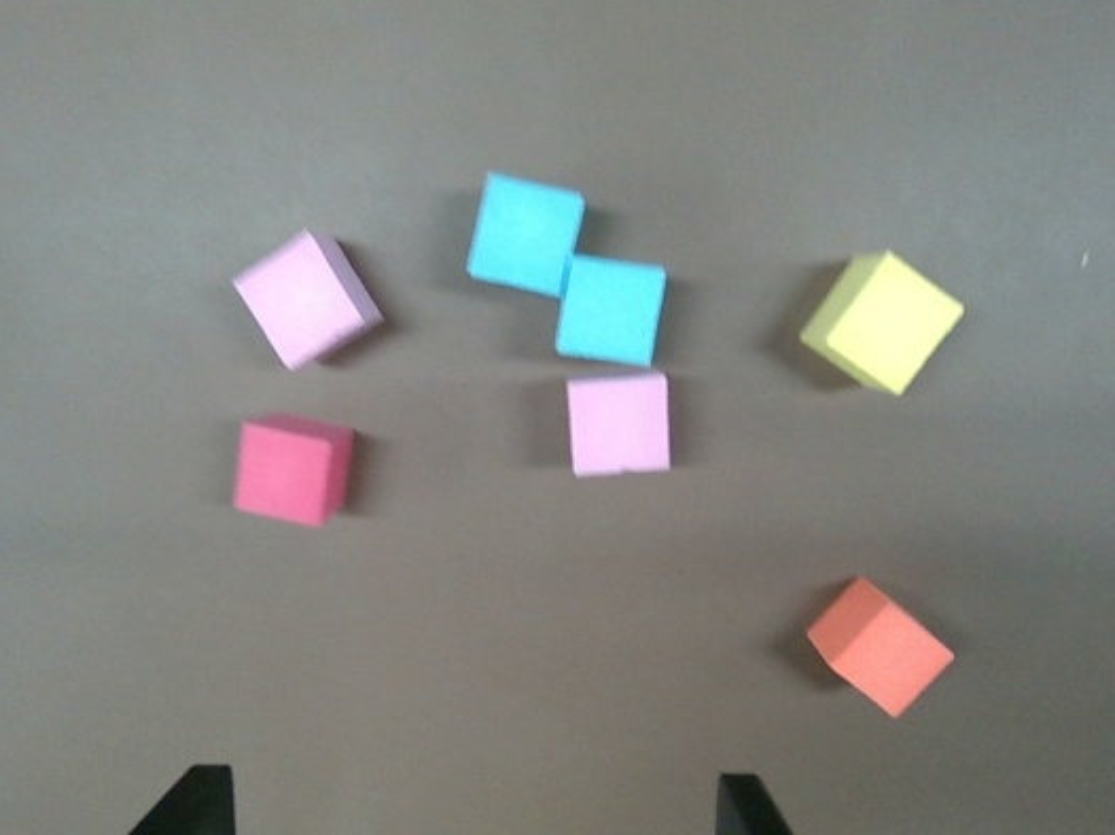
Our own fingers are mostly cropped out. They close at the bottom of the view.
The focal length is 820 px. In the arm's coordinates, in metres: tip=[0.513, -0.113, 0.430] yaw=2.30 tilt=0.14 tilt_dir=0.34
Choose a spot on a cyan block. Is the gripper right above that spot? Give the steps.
Cyan block: at (528, 225)
Where the gripper would land: (545, 461)
Gap right in the image ≈ -0.005 m
Gap up in the image ≈ 0.156 m
Image right, in the arm's axes = (cos(yaw), sin(yaw)) = (cos(2.30), sin(2.30)) = (-0.666, 0.746)
Image up, in the arm's axes = (-sin(yaw), cos(yaw)) = (-0.746, -0.666)
Move = gap right · image right + gap up · image up = -0.005 · (-0.666, 0.746) + 0.156 · (-0.746, -0.666) = (-0.113, -0.108) m
Target = tip + move = (0.513, -0.113) + (-0.113, -0.108) = (0.400, -0.221) m
Length of the move = √((-0.113)² + (-0.108)²) = 0.156 m
Lined up (within 0.02 m)? 0.156 ≥ 0.02, so no
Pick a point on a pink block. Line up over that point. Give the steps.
Pink block: at (306, 299)
Where the gripper would land: (545, 461)
Gap right in the image ≈ -0.147 m
Gap up in the image ≈ 0.115 m
Image right, in the arm's axes = (cos(yaw), sin(yaw)) = (cos(2.30), sin(2.30)) = (-0.666, 0.746)
Image up, in the arm's axes = (-sin(yaw), cos(yaw)) = (-0.746, -0.666)
Move = gap right · image right + gap up · image up = -0.147 · (-0.666, 0.746) + 0.115 · (-0.746, -0.666) = (0.012, -0.186) m
Target = tip + move = (0.513, -0.113) + (0.012, -0.186) = (0.525, -0.299) m
Length of the move = √(0.012² + (-0.186)²) = 0.186 m
Lined up to begin with (within 0.02 m)? 0.186 ≥ 0.02, so no
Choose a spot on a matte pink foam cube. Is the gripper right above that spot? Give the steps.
Matte pink foam cube: at (617, 412)
Where the gripper would land: (545, 461)
Gap right in the image ≈ 0.049 m
Gap up in the image ≈ 0.041 m
Image right, in the arm's axes = (cos(yaw), sin(yaw)) = (cos(2.30), sin(2.30)) = (-0.666, 0.746)
Image up, in the arm's axes = (-sin(yaw), cos(yaw)) = (-0.746, -0.666)
Move = gap right · image right + gap up · image up = 0.049 · (-0.666, 0.746) + 0.041 · (-0.746, -0.666) = (-0.063, 0.009) m
Target = tip + move = (0.513, -0.113) + (-0.063, 0.009) = (0.450, -0.104) m
Length of the move = √((-0.063)² + 0.009²) = 0.064 m
Lined up (within 0.02 m)? 0.064 ≥ 0.02, so no
